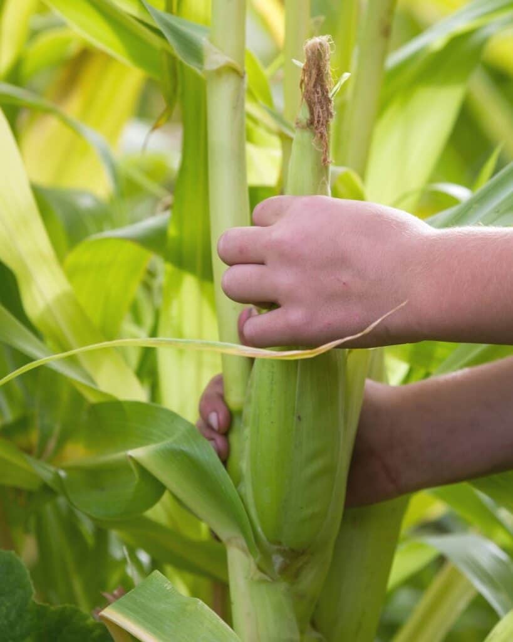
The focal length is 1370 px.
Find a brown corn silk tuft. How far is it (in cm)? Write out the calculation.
Pixel: (318, 89)
Opposite edges: (316, 38), (324, 164)
Apparent size = sqrt((324 - 316)^2 + (164 - 38)^2) = 126 px
Physical size: about 5.8 cm
Distance = focal length * physical size / apparent size = 1370 * 5.8 / 126 = 63.1 cm
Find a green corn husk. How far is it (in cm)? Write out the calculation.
Pixel: (303, 410)
Opposite edges: (290, 635), (317, 42)
Apparent size = sqrt((317 - 290)^2 + (635 - 42)^2) = 594 px
Physical size: about 29.9 cm
Distance = focal length * physical size / apparent size = 1370 * 29.9 / 594 = 69.0 cm
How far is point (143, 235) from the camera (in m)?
0.85
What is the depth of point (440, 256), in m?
0.62
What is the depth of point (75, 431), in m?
0.81
